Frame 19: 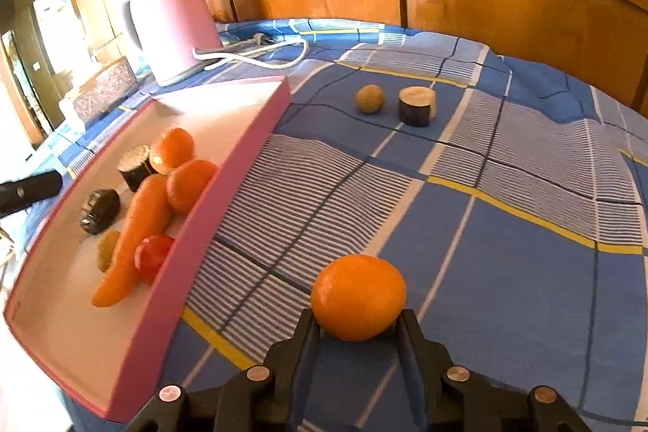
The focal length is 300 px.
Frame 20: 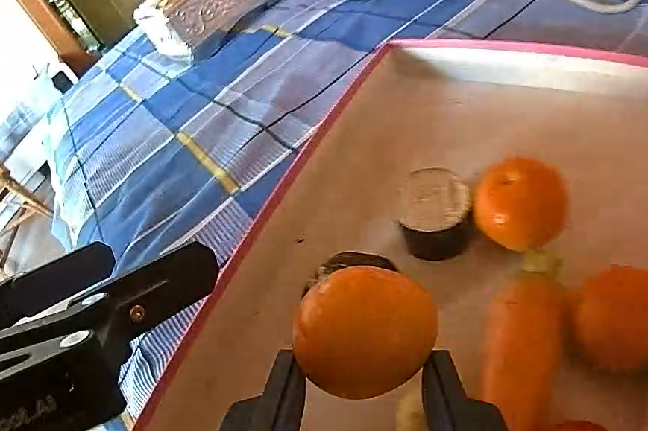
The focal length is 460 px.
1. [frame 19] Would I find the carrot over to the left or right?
Left.
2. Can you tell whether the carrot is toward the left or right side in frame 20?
Right.
